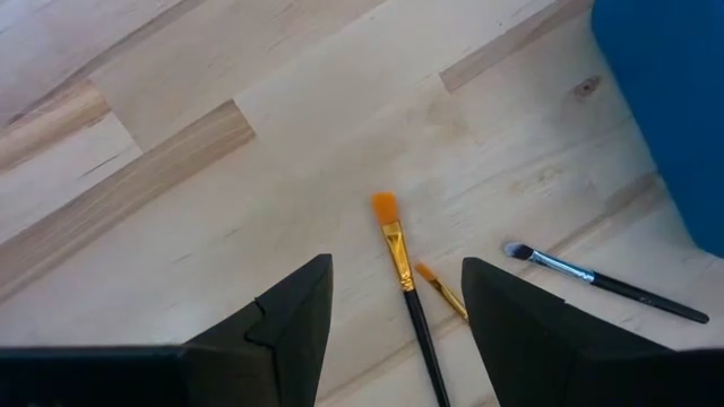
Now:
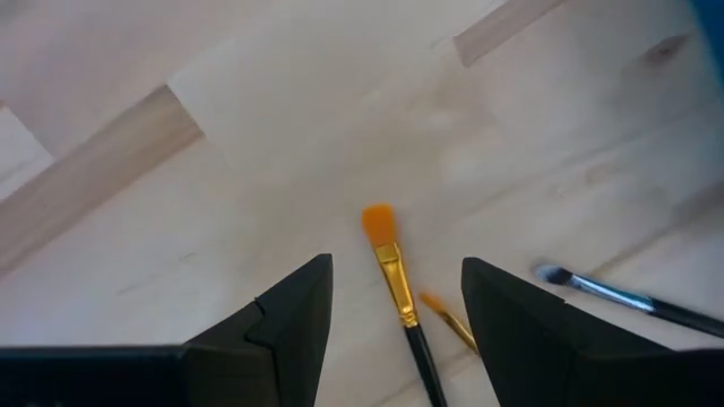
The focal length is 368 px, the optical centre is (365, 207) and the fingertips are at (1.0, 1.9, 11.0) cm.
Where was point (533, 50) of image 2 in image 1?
[496, 83]
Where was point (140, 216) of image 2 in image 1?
[201, 198]
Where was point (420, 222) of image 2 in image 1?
[416, 206]
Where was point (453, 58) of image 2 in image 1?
[439, 87]
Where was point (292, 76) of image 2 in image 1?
[325, 96]
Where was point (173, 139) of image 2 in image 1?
[234, 139]
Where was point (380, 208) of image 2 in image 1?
[385, 195]
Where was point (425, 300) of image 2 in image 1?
[420, 269]
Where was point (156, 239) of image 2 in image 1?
[210, 217]
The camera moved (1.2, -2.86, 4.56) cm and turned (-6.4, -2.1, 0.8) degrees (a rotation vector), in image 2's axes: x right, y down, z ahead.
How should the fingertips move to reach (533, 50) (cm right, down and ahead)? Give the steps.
Match in image 1: (496, 83)
Lens distortion: small
Without the rotation = (496, 83) rotated by (6.4, 2.1, -0.8) degrees = (516, 31)
Parallax in y = 31 - 50 = -19 px
Pixels from centre = 31 - 207 = -176 px
Depth = (focal length * move down - pixels from centre * move ahead) / parallax = (368 * (-2.86) - (-176) * 4.56) / (-19) = (-1052.48 - (-802.56)) / (-19) = -249.92 / (-19) = 13.2 cm
Right of the camera = (x - centre x) * depth / focal length = (533 - 365) * 13.2 / 368 = 6.0 cm
Down from the camera = (y - centre y) * depth / focal length = (50 - 207) * 13.2 / 368 = -5.6 cm
Offset = (right, down, depth) - fingertips = (6.0, -5.6, 13.2) - (1.0, 1.9, 11.0) = (5.0, -7.5, 2.2) cm
Is that point where the fingertips would close? no
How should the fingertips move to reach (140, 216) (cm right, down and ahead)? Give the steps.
Match in image 1: (201, 198)
Lens distortion: small
Without the rotation = (201, 198) rotated by (6.4, 2.1, -0.8) degrees = (215, 159)
Parallax in x = 215 - 140 = 75 px
Pixels from centre = 215 - 365 = -150 px
Depth = (focal length * move right - pixels from centre * move ahead) / parallax = (368 * 1.2 - (-150) * 4.56) / 75 = (441.6 - (-684)) / 75 = 1125.6 / 75 = 15.0 cm
Right of the camera = (x - centre x) * depth / focal length = (140 - 365) * 15.0 / 368 = -9.2 cm
Down from the camera = (y - centre y) * depth / focal length = (216 - 207) * 15.0 / 368 = 0.4 cm
Offset = (right, down, depth) - fingertips = (-9.2, 0.4, 15.0) - (1.0, 1.9, 11.0) = (-10.2, -1.5, 4.0) cm
Is that point where the fingertips would close? no
